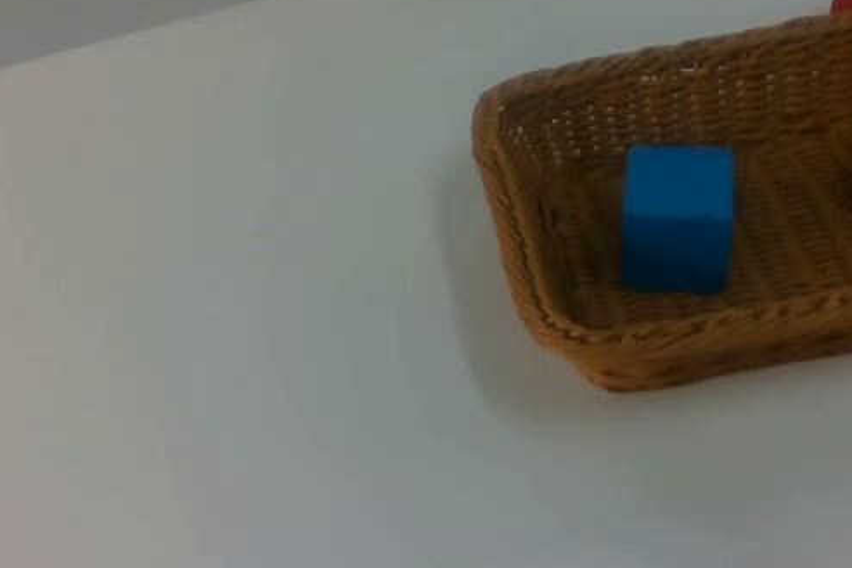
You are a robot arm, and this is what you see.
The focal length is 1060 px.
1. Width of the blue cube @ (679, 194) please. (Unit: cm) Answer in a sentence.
A gripper closing on the blue cube @ (679, 194) needs an opening of about 5 cm.
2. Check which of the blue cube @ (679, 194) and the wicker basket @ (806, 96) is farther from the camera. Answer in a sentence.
Between the blue cube @ (679, 194) and the wicker basket @ (806, 96), the object deeper in the scene is the wicker basket.
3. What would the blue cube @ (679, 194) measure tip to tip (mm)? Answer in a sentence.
Measured along its longest side, the blue cube @ (679, 194) is about 68 mm.
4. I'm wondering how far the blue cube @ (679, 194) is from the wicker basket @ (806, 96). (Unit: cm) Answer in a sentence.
From the wicker basket @ (806, 96) to the blue cube @ (679, 194) it is 14 cm.
